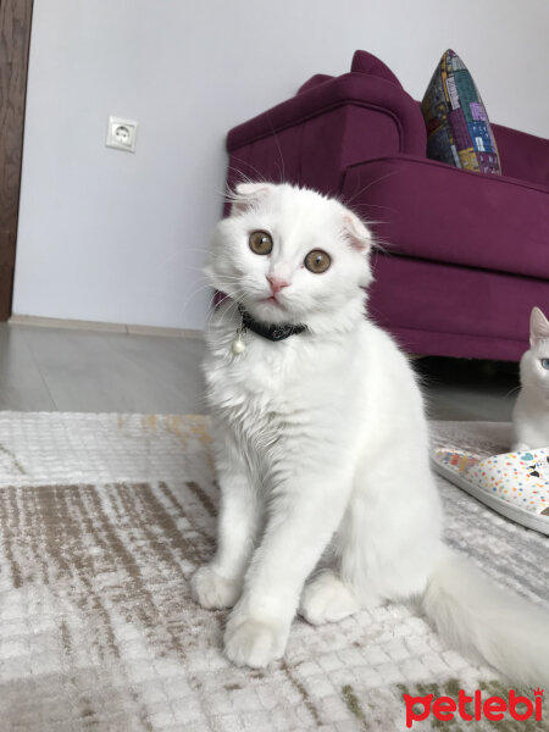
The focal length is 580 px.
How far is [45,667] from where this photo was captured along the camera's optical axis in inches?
23.5

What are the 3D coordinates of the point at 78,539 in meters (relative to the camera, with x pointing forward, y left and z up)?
(0.86, 0.29, -0.26)

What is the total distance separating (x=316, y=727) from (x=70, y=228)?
2.32 meters

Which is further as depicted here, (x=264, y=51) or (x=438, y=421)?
(x=264, y=51)

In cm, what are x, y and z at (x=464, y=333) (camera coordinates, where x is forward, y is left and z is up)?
(209, -68, 12)

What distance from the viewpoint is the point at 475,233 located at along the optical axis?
1981 millimetres

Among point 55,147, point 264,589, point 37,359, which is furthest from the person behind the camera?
point 55,147

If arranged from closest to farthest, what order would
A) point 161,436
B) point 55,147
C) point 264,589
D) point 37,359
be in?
point 264,589 → point 161,436 → point 37,359 → point 55,147

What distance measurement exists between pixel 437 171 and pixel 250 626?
163 centimetres

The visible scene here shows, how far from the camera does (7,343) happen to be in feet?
6.68

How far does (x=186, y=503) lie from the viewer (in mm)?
1031

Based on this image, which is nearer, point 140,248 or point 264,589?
point 264,589

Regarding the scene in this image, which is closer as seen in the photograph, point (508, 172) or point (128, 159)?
point (128, 159)

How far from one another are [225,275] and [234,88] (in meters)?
2.26

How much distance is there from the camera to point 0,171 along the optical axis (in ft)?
7.67

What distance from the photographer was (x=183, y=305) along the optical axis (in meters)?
2.73

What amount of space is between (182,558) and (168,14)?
7.99ft

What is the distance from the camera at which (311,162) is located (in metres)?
2.14

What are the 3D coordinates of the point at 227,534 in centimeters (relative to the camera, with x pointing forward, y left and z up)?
(80, 7, -23)

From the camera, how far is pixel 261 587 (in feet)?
2.26

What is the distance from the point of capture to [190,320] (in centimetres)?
277

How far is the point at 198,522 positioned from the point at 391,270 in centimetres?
124

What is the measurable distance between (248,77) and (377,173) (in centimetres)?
124
